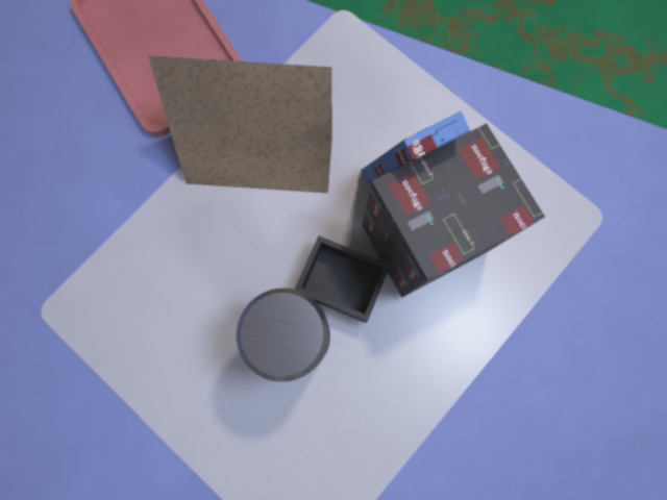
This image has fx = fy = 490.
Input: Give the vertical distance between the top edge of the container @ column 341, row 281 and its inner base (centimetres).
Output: 3.2 cm
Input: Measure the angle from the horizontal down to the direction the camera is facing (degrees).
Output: 79°
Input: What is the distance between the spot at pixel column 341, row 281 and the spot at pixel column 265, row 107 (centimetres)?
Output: 17.3 cm
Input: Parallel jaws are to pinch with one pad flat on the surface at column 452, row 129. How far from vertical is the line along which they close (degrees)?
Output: 15°
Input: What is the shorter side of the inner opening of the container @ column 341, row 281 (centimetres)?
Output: 4.5 cm
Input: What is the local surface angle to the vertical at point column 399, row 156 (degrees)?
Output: 0°
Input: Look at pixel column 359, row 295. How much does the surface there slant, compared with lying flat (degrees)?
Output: 0°
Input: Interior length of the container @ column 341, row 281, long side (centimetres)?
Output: 6.1 cm
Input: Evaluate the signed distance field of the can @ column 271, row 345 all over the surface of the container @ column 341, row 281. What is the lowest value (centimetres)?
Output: 0.4 cm
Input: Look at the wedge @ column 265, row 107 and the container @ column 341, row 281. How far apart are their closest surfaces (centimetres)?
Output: 5.1 cm
